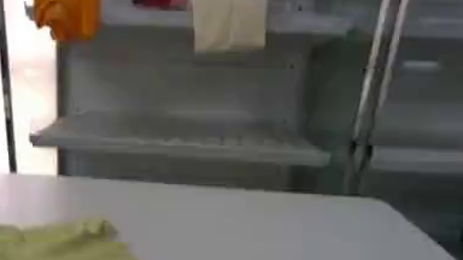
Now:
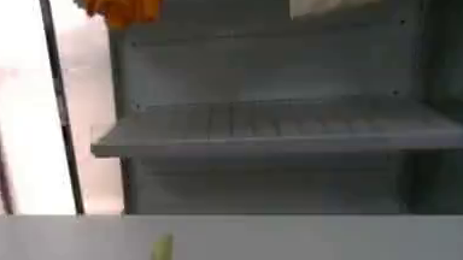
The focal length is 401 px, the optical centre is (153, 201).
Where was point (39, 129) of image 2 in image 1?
out of view
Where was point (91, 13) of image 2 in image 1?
[40, 26]
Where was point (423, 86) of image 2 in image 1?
[304, 119]
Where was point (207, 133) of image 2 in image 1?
[128, 135]
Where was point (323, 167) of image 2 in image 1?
[226, 177]
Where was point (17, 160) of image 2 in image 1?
out of view
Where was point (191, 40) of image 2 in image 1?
[126, 59]
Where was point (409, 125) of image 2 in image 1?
[282, 146]
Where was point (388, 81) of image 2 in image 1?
[279, 112]
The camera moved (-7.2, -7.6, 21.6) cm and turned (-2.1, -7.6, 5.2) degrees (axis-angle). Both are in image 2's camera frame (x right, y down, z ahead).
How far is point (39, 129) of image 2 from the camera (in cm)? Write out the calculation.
In image 1: out of view, so can't triangulate
Estimated depth: about 171.1 cm
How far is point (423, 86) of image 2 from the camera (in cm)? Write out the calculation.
In image 1: (304, 119)
Lens distortion: too large to triangulate
Estimated depth: about 112.8 cm
